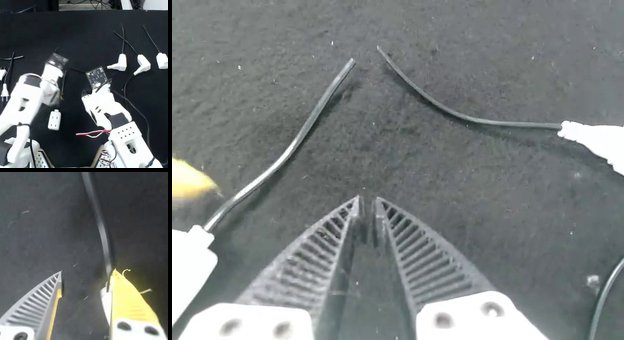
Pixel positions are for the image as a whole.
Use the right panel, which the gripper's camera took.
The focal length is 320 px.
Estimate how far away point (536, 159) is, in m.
0.193
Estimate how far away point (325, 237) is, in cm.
10.6
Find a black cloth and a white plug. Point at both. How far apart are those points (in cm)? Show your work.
Black cloth: at (468, 163), depth ≈ 19.2 cm
White plug: at (596, 138), depth ≈ 18.3 cm
Offset across the image ≈ 7.1 cm
Depth offset = 19.2 - 18.3 = 0.9 cm
Total distance = sqrt(offset across the image^2 + depth offset^2) = sqrt(7.1^2 + 0.9^2) = 7.2 cm
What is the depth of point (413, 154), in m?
0.193
